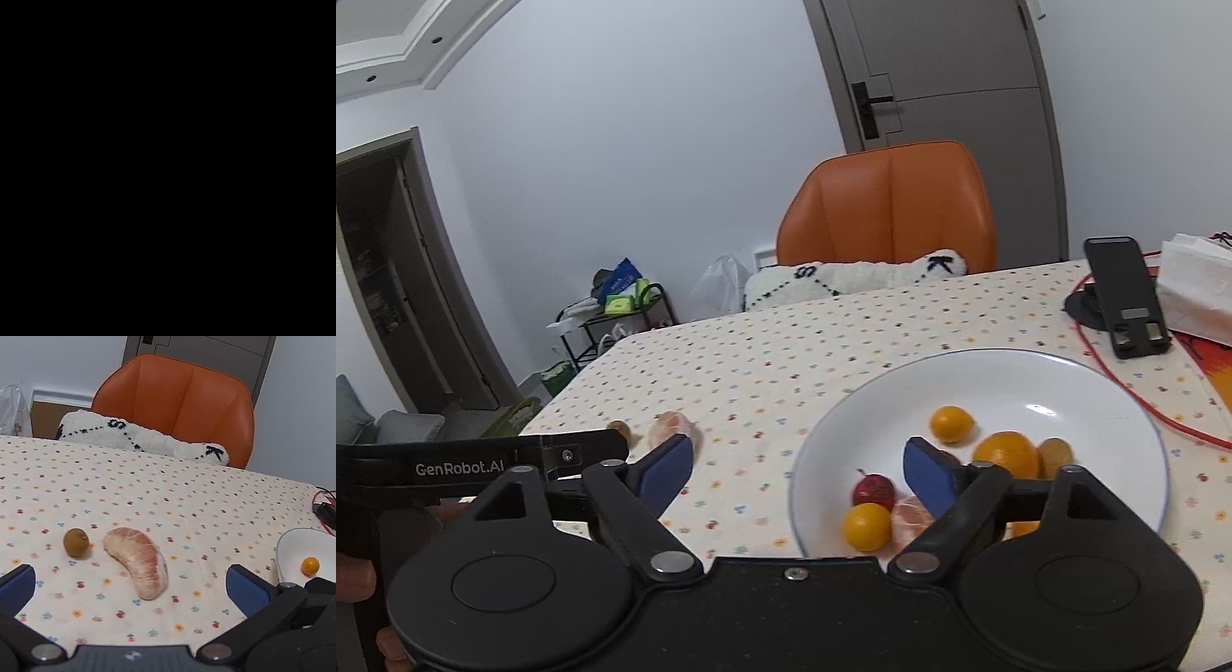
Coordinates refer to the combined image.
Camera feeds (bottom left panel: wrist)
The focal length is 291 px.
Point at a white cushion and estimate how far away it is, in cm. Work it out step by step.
Pixel: (143, 438)
Opposite edges: (60, 423), (225, 449)
Size in pixels = sqrt((225 - 60)^2 + (449 - 423)^2) = 167 px
Actual size ≈ 46.0 cm
Distance from the camera = focal length * actual size / size in pixels = 291 * 46.0 / 167 = 80.2 cm
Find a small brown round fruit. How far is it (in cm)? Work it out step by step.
Pixel: (75, 543)
Opposite edges: (70, 529), (82, 558)
Size in pixels = sqrt((82 - 70)^2 + (558 - 529)^2) = 31 px
Actual size ≈ 3.1 cm
Distance from the camera = focal length * actual size / size in pixels = 291 * 3.1 / 31 = 29.1 cm
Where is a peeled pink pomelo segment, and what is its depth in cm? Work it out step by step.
Pixel: (139, 563)
Opposite edges: (126, 569), (156, 547)
Size in pixels = sqrt((156 - 126)^2 + (569 - 547)^2) = 37 px
Actual size ≈ 3.7 cm
Distance from the camera = focal length * actual size / size in pixels = 291 * 3.7 / 37 = 29.1 cm
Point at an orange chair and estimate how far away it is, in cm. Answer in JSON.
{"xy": [176, 405], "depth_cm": 83.8}
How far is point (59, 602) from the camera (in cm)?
23.1
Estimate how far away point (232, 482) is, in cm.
50.9
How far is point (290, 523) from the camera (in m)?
0.427
